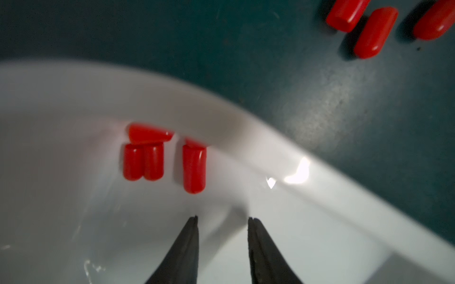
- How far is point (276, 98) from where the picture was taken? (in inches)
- 3.3 inches
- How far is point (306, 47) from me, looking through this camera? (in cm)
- 7.7 centimeters
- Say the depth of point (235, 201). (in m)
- 0.095 meters
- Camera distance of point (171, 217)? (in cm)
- 9.5 centimeters
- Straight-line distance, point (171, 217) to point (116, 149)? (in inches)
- 1.9 inches
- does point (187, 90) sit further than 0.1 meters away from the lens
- no
